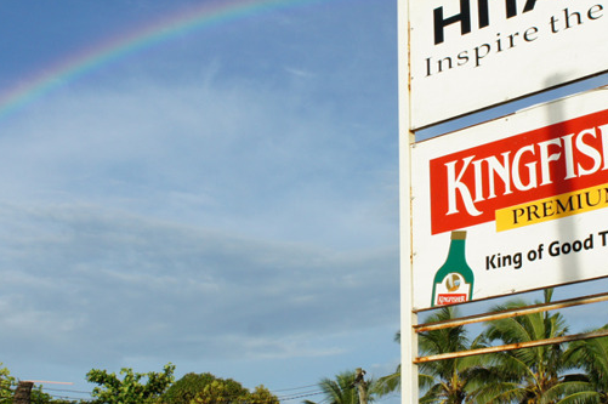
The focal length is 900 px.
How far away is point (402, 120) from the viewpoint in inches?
361

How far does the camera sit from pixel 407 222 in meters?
8.80

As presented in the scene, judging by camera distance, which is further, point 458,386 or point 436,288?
point 458,386

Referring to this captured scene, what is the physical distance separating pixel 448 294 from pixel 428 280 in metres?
0.26

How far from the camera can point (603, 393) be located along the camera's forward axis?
1592 inches

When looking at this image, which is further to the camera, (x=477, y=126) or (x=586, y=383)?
(x=586, y=383)

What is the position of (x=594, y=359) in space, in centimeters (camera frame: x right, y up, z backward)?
(1340, -728, -4070)

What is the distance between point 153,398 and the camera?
3150 cm

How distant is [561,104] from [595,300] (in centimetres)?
183

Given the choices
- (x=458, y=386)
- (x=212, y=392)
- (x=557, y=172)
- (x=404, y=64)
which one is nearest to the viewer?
(x=557, y=172)

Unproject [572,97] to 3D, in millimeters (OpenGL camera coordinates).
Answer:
(2424, 943, -7995)

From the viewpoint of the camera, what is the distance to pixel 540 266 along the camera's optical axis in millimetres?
7763

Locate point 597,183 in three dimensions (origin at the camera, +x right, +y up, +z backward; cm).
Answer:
(253, 16, -761)

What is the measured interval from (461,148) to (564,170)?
1.14 meters

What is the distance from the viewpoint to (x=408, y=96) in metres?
9.24

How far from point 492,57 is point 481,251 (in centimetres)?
194

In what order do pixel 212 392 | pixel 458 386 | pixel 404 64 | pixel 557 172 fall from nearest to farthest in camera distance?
pixel 557 172 < pixel 404 64 < pixel 212 392 < pixel 458 386

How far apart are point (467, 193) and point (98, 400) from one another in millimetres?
25503

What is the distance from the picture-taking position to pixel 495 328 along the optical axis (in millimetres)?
40058

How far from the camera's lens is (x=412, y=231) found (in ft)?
28.7

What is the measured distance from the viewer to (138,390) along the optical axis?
104 feet

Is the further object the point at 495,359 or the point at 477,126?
the point at 495,359

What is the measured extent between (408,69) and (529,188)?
205 centimetres
